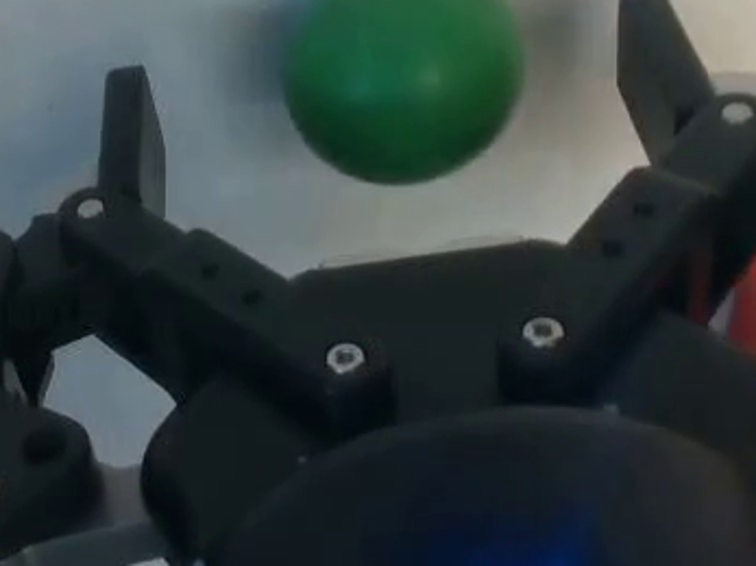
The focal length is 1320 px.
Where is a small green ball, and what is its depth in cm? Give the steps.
Position in the image: (406, 64)
Edges: (301, 18), (506, 120)
Span in the image = √((506 − 301)² + (120 − 18)²) = 229 px
True span ≈ 4.1 cm
Depth = focal length × true span ÷ span in the image = 1320 × 4.1 ÷ 229 = 23.6 cm
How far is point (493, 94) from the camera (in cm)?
23.1
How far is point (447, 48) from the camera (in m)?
0.225
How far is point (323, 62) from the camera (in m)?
0.233
